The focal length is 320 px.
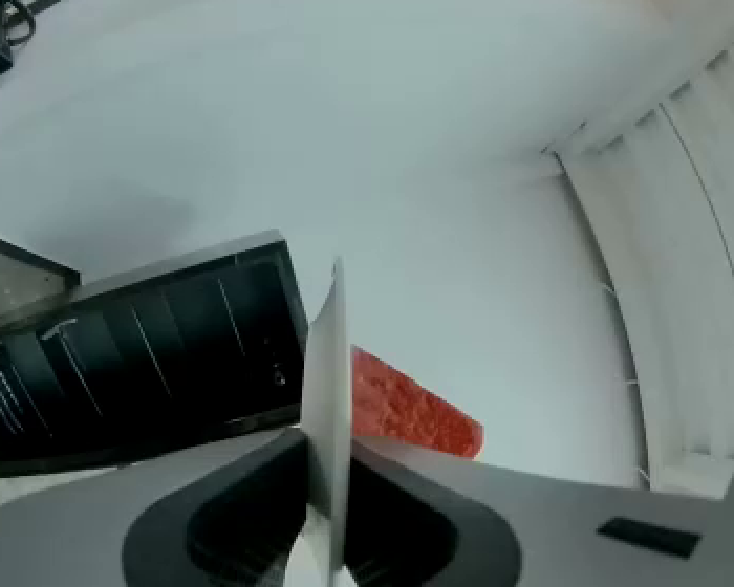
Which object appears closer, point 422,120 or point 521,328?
point 422,120

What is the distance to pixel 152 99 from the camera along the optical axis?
1.736 ft

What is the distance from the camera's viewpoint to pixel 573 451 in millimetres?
1557

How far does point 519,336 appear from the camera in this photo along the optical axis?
1.590 metres

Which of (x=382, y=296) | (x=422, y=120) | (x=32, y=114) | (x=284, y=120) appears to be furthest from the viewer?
(x=382, y=296)

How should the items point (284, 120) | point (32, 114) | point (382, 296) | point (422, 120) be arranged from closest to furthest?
point (32, 114)
point (284, 120)
point (422, 120)
point (382, 296)

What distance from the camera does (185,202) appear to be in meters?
0.985

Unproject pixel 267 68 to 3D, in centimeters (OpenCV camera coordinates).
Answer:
(-21.5, -52.2, 59.8)

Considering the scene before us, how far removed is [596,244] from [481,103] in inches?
51.32

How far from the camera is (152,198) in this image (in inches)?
34.14

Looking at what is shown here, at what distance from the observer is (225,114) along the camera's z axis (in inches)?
27.02

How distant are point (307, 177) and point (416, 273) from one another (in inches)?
27.06

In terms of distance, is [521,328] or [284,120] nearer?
[284,120]

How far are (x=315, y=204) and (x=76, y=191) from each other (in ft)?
3.234

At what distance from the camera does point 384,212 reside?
151.5 centimetres

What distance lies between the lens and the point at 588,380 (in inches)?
64.49

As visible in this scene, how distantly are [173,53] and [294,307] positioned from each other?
60.3cm

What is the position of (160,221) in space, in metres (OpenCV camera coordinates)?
(-0.784, -0.271, 1.025)

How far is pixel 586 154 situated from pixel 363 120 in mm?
1589

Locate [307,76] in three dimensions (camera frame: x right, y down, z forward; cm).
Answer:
(-13.4, -54.3, 67.4)

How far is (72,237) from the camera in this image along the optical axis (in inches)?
33.28

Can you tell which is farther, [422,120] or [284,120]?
[422,120]

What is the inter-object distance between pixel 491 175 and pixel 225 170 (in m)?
1.392
